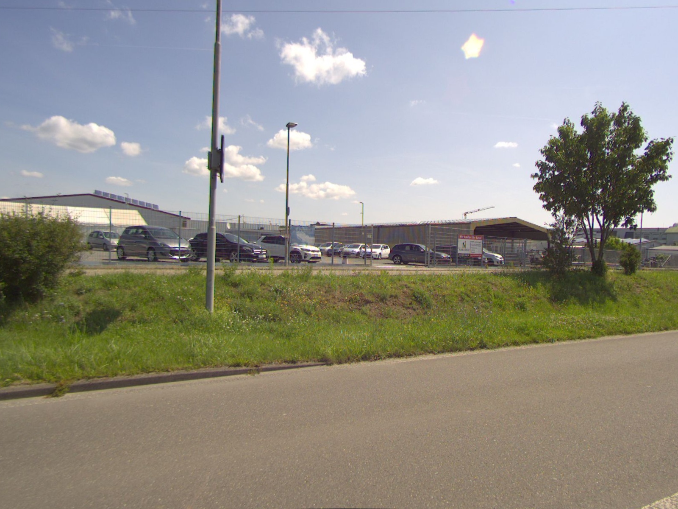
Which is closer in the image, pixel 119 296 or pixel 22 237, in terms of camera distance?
pixel 22 237

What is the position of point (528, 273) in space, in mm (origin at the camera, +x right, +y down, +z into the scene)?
(6525, 626, 14181)

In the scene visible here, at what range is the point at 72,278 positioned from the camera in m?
7.52

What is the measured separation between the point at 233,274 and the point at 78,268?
2.84m

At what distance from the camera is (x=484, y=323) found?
25.2ft

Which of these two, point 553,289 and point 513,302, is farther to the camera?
point 553,289

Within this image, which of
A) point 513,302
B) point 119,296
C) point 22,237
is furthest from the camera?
point 513,302

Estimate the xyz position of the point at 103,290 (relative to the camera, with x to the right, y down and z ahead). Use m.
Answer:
(-4.06, 0.60, 7.29)

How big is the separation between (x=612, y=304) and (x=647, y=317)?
3.76 meters

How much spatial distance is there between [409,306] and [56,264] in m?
7.18

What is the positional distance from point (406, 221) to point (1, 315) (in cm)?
4559

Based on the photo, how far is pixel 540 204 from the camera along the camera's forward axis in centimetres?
1705

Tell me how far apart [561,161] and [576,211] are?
6.53ft

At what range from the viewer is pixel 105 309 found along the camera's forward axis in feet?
22.0

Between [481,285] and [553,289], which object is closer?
[481,285]

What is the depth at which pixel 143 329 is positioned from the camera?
631 centimetres

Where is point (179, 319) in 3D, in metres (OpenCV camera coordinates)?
(-2.67, 1.04, 7.04)

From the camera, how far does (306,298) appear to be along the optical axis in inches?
353

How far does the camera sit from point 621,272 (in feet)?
55.4

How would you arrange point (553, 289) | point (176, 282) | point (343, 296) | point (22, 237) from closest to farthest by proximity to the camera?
point (22, 237)
point (176, 282)
point (343, 296)
point (553, 289)

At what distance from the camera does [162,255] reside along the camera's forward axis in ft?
58.6

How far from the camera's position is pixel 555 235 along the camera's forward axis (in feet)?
48.8

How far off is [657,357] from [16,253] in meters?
9.74
